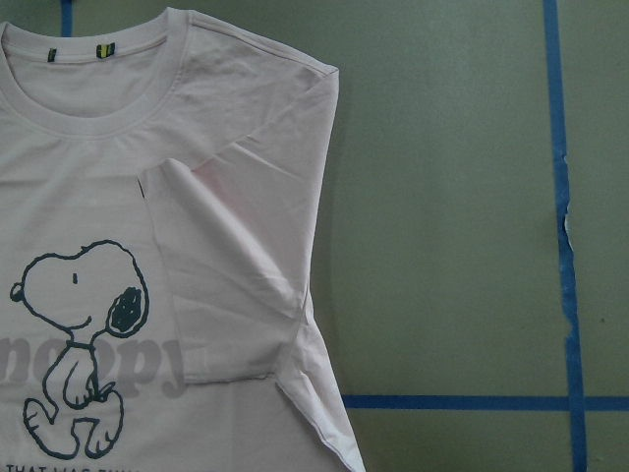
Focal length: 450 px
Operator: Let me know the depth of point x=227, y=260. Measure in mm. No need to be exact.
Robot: around 357 mm
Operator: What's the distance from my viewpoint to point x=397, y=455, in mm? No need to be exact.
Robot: around 328 mm
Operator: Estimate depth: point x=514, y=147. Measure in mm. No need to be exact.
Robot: around 340 mm
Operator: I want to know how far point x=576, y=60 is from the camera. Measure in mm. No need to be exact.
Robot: around 340 mm
